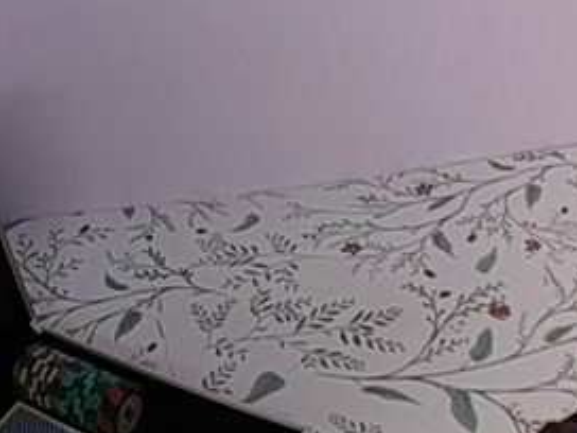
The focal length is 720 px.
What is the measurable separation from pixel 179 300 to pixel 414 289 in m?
0.174

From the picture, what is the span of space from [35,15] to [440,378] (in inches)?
15.31

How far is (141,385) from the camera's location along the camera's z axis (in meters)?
0.443

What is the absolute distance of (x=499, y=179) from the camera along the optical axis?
2.003ft

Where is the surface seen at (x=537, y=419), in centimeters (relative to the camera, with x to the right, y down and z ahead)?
(15.7, 13.1, 43.1)

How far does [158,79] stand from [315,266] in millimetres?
189

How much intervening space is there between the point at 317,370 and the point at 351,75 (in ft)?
0.765

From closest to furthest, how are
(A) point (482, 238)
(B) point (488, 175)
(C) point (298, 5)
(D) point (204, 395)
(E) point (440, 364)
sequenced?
(D) point (204, 395)
(E) point (440, 364)
(C) point (298, 5)
(A) point (482, 238)
(B) point (488, 175)

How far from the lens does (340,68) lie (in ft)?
1.841

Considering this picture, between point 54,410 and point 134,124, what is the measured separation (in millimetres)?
246

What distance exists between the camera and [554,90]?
595mm

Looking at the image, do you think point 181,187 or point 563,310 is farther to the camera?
point 181,187

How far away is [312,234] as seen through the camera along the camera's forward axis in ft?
1.908

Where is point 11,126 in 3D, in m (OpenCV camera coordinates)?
(-0.228, -0.071, 0.563)

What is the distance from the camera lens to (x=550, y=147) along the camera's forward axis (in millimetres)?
634

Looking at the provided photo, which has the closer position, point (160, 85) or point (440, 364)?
point (440, 364)

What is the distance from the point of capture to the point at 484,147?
2.053 ft

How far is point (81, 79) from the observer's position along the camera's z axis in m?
0.542

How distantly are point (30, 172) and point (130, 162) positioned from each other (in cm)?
8.9

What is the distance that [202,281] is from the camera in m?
0.551

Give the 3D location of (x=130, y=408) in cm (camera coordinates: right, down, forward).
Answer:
(-9.5, 12.0, 43.1)

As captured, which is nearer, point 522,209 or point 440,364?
point 440,364

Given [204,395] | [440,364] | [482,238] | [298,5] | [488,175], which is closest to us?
[204,395]
